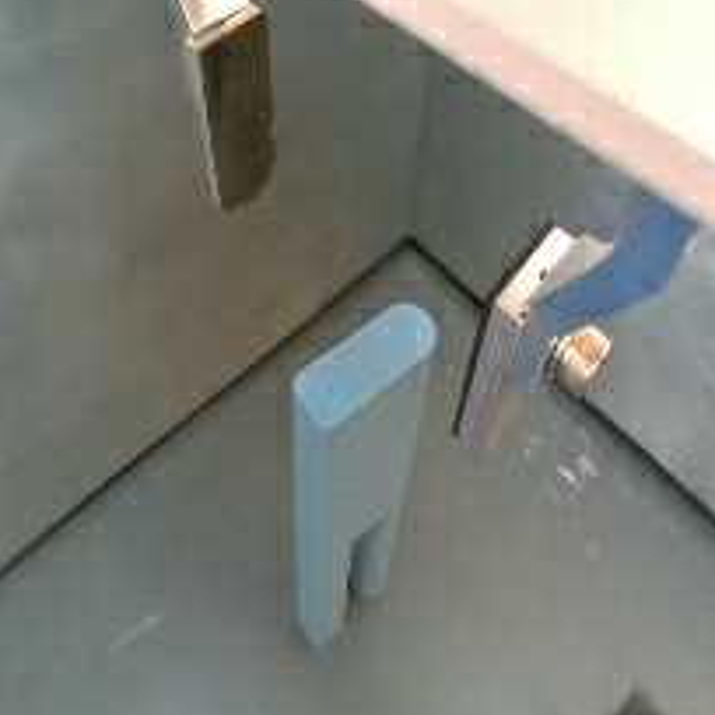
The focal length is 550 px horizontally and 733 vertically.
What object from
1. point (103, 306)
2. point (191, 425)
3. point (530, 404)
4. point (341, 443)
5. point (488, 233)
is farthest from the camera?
point (488, 233)

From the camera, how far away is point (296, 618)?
286mm

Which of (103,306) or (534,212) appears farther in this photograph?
(534,212)

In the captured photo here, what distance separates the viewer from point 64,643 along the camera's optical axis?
26.9cm

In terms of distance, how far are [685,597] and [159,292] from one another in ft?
1.080

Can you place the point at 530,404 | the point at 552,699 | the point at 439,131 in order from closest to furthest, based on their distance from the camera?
1. the point at 552,699
2. the point at 530,404
3. the point at 439,131

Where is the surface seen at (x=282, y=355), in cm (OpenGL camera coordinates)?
(-5.2, 0.1, -37.6)

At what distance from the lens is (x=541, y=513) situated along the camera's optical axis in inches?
12.97

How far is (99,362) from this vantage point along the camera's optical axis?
1.004 feet

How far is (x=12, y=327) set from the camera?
0.281m

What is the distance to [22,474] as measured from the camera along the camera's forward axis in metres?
0.284

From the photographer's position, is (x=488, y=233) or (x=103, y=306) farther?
(x=488, y=233)

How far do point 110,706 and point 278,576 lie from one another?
3.80 inches

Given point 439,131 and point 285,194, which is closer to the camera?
point 285,194

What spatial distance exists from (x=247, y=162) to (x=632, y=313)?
302 mm

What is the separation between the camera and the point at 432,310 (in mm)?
408

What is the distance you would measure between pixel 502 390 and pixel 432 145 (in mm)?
333

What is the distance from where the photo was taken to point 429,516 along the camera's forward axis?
1.060 feet

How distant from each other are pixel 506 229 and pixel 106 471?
29.3 centimetres

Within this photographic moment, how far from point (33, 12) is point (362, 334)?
24.1 cm

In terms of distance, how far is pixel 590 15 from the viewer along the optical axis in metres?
0.069

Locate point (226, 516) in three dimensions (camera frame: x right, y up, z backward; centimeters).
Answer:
(-7.7, -7.0, -31.3)

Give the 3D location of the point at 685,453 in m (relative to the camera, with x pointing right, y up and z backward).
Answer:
(0.196, -0.044, -0.336)
